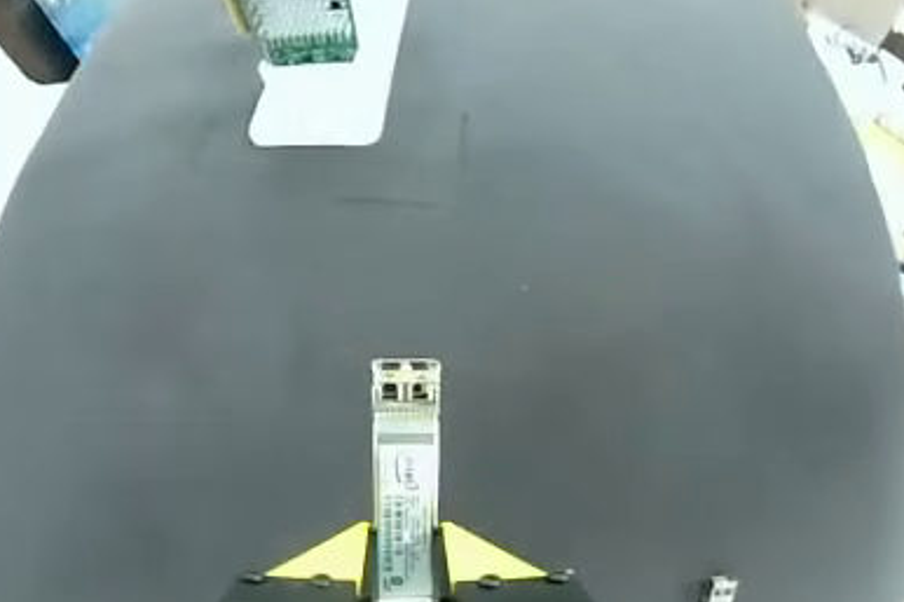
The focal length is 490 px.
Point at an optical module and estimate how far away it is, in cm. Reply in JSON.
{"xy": [406, 462], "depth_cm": 10.3}
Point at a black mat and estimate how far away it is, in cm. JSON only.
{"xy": [617, 240], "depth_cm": 23.6}
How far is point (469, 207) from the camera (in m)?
0.247
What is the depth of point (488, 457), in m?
0.210
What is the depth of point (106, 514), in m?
0.212
